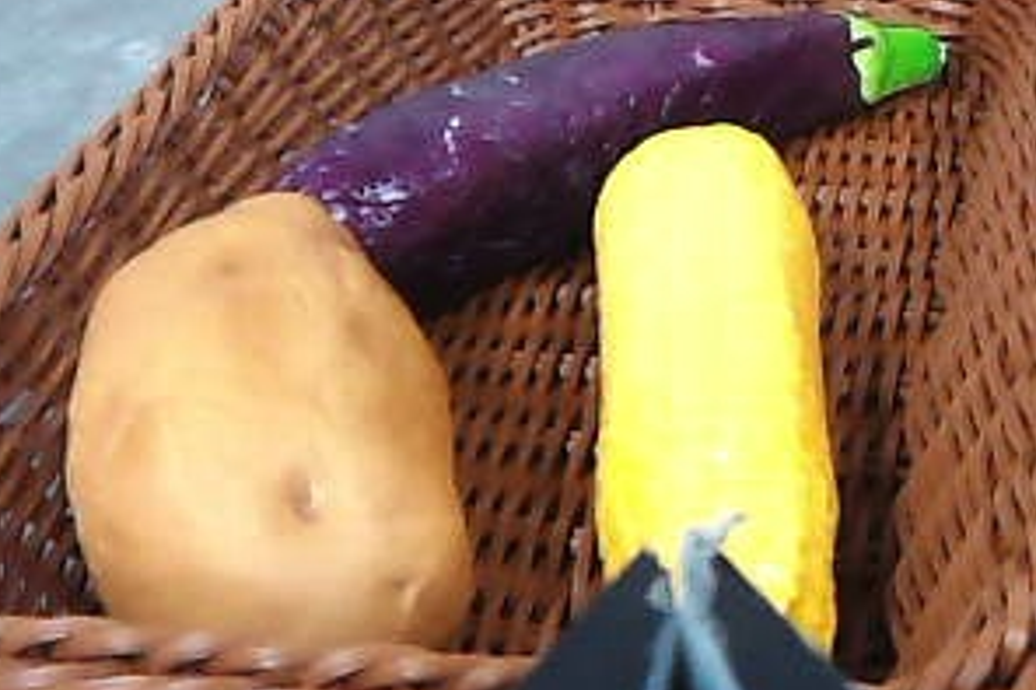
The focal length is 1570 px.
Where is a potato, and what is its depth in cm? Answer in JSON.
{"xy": [257, 422], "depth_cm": 22.6}
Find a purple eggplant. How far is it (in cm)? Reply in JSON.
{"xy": [467, 187], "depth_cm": 30.5}
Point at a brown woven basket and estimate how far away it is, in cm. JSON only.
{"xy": [988, 537], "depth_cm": 21.2}
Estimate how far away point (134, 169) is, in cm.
29.8
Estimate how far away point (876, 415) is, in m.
0.29
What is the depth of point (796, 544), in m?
0.23
